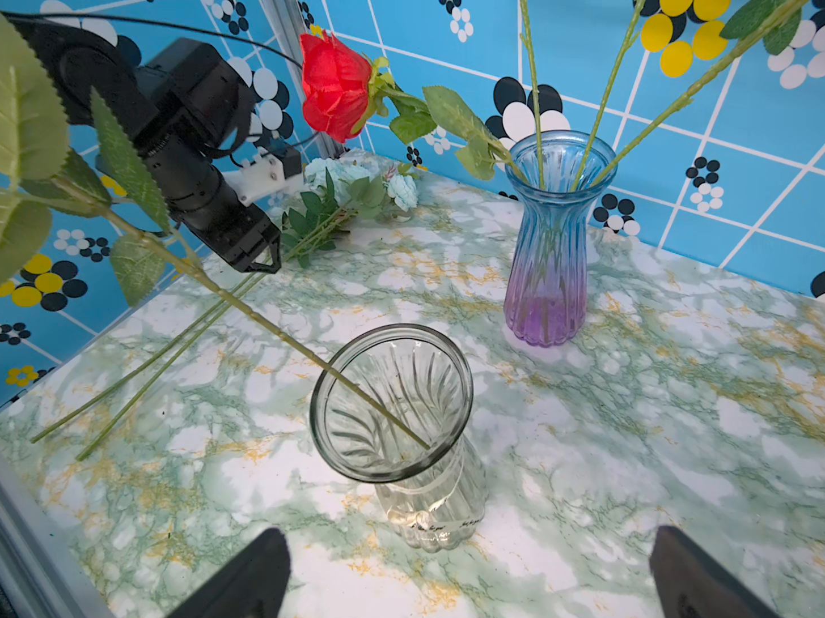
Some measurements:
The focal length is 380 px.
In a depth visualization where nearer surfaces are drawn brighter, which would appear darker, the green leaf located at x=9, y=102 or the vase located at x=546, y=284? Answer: The vase
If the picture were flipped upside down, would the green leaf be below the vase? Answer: Yes
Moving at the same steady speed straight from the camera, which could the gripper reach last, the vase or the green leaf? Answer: The vase
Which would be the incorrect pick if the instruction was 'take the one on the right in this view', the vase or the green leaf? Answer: The green leaf
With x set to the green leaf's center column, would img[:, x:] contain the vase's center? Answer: Yes
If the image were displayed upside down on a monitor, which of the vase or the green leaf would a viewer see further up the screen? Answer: The vase
